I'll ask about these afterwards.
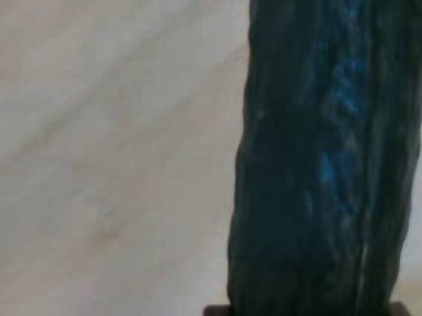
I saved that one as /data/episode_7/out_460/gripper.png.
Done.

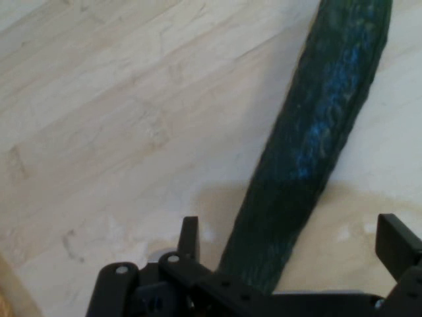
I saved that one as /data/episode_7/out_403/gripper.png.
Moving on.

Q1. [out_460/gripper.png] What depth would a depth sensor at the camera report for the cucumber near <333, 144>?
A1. about 15.7 centimeters

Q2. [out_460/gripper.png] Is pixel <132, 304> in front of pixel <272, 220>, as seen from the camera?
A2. no

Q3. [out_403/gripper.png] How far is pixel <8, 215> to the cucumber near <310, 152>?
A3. about 20.6 centimeters

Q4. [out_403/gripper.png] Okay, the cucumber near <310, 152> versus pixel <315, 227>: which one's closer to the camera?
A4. the cucumber near <310, 152>

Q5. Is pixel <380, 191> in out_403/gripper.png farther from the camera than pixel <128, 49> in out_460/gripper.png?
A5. no

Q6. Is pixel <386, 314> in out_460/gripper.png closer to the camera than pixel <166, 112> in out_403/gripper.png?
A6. yes

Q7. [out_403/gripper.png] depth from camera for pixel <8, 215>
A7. about 27.5 centimeters

